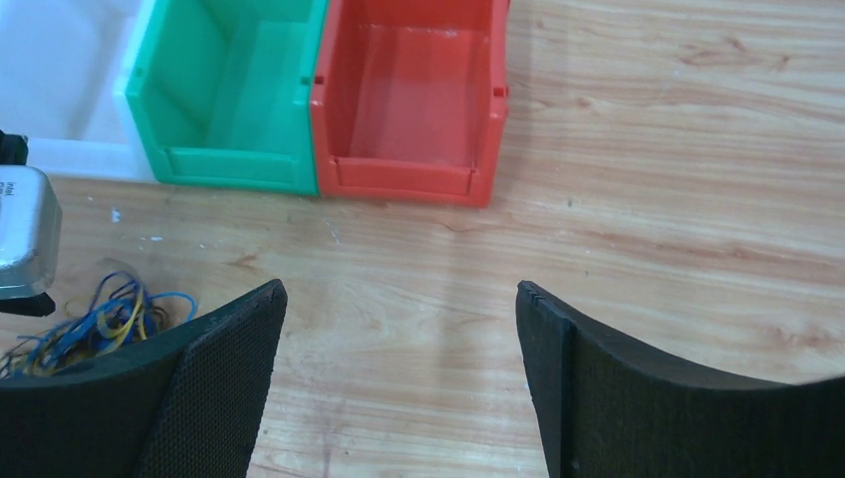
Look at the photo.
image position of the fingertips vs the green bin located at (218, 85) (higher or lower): lower
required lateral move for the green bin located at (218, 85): left
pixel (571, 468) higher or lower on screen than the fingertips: lower
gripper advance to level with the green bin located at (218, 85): 24.9 centimeters
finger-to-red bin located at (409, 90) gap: 24.9 centimeters
